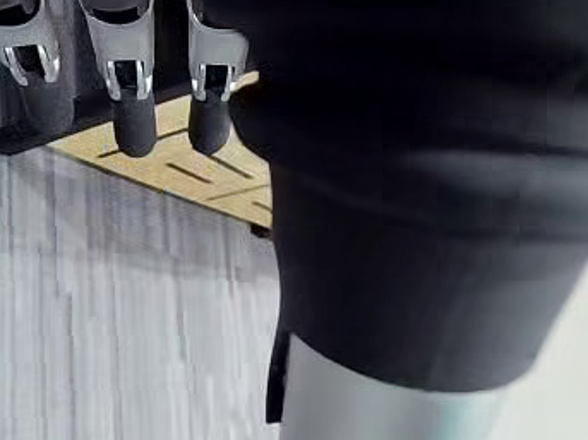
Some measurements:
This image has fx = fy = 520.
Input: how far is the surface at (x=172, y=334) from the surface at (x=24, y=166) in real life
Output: 53.7 cm
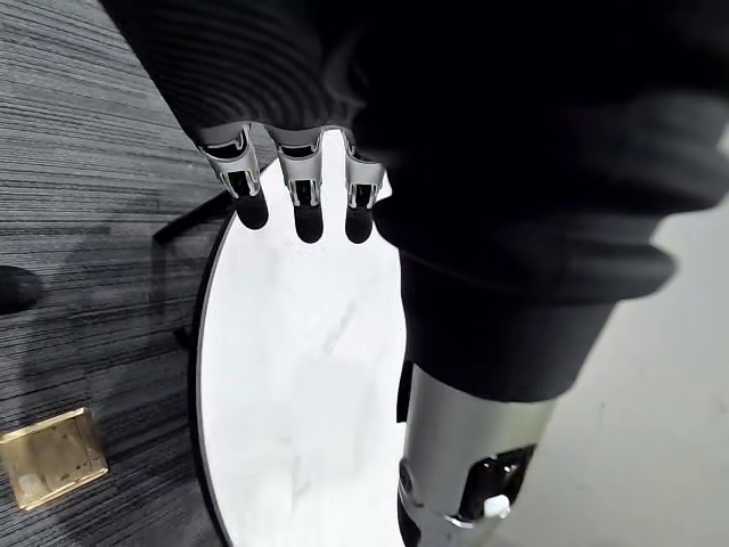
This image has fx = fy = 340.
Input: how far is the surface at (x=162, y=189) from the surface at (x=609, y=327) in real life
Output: 99.1 cm
